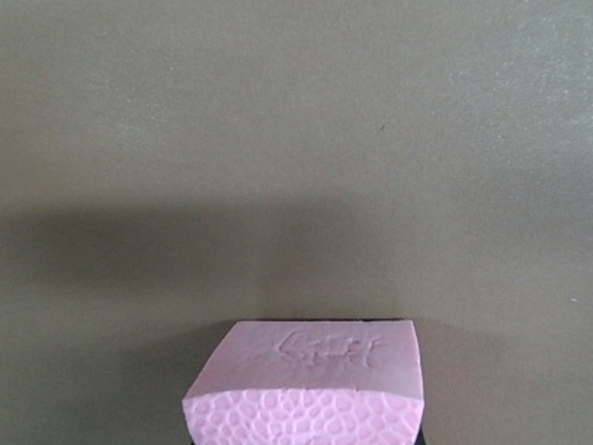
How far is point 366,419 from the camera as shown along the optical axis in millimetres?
129

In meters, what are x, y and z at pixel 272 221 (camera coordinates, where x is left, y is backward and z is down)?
(0.008, -0.197, 0.000)

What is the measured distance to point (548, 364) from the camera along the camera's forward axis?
0.19 meters

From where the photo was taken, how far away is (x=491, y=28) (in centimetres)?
17.8

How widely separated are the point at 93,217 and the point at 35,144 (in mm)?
32

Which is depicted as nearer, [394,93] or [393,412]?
[393,412]

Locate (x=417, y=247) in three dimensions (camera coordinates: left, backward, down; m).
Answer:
(-0.042, -0.190, 0.009)

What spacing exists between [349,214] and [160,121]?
73mm

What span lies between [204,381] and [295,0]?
0.12 metres

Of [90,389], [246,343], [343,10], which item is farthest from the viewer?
[90,389]

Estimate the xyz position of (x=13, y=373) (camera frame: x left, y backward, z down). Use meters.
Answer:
(0.107, -0.222, 0.057)

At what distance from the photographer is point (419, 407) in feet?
0.42

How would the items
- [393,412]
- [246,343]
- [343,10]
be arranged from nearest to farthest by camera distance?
[393,412] → [246,343] → [343,10]

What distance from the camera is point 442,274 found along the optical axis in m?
0.19

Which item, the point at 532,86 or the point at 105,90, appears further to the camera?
the point at 105,90

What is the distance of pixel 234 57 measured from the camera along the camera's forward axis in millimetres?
193

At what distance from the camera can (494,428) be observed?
0.19 m

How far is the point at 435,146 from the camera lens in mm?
185

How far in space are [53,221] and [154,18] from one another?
8.1cm

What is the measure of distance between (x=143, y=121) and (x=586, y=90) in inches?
5.85

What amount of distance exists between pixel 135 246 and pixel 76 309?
0.03 metres

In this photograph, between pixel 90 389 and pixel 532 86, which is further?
pixel 90 389

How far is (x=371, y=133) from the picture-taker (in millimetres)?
188
